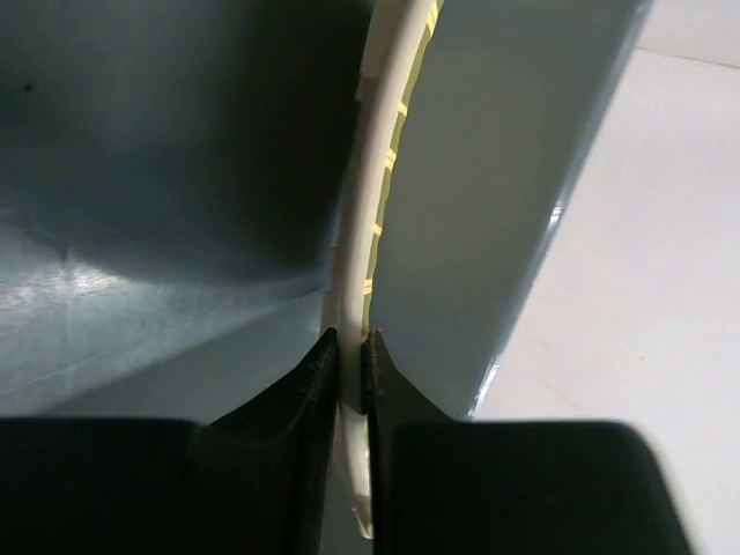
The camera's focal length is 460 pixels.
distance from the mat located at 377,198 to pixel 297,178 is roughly 162 millimeters
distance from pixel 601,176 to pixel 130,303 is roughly 616 millimeters
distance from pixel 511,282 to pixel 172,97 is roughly 248 millimeters
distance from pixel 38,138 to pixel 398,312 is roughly 274 millimeters
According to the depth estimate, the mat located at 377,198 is 118 millimeters from the camera.
